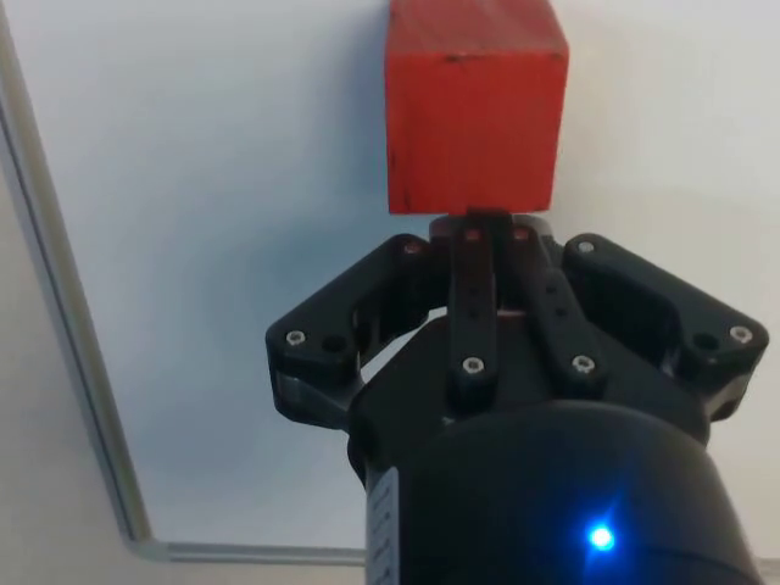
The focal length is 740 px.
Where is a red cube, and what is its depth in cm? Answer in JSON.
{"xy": [474, 105], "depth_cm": 17.8}
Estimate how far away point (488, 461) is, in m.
0.112
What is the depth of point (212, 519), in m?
0.422
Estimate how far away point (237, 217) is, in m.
0.293
